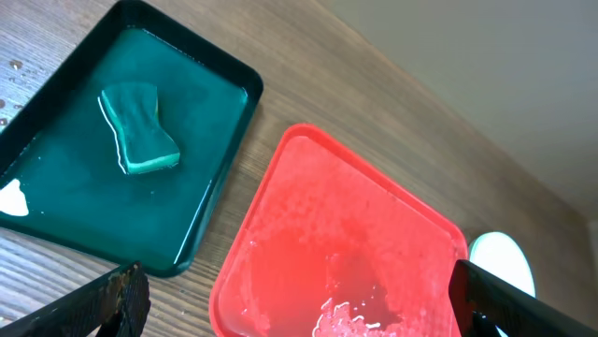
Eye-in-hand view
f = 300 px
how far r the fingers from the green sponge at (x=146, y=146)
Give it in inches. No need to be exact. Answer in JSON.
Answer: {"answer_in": 11}
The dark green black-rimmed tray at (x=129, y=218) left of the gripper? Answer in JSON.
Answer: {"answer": true}
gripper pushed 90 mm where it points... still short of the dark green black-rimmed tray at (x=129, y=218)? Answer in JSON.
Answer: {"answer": true}
